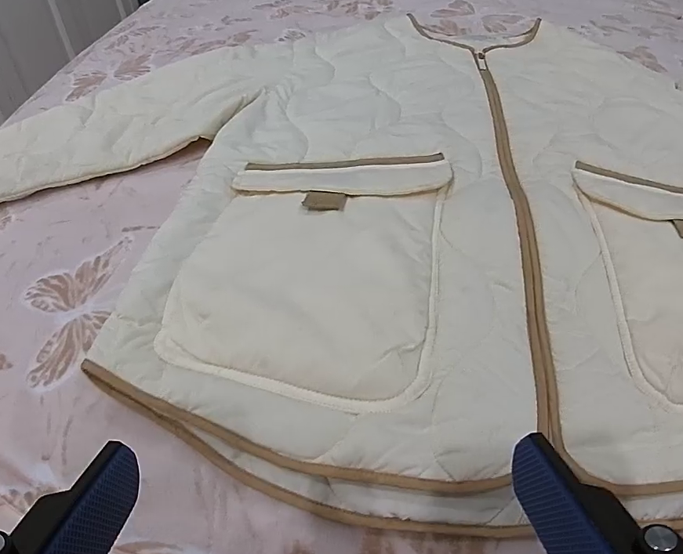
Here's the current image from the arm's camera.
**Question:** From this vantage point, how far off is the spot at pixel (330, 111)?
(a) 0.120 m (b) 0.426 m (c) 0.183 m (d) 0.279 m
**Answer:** (b)

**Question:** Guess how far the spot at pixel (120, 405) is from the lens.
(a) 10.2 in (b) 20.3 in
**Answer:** (a)

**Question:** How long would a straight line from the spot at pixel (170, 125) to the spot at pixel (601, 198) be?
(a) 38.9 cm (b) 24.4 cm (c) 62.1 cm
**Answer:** (a)

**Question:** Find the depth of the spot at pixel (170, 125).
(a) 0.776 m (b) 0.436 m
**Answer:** (b)

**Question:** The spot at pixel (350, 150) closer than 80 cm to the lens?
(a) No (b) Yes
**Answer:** (b)

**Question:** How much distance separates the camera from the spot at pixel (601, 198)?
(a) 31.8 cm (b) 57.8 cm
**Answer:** (a)

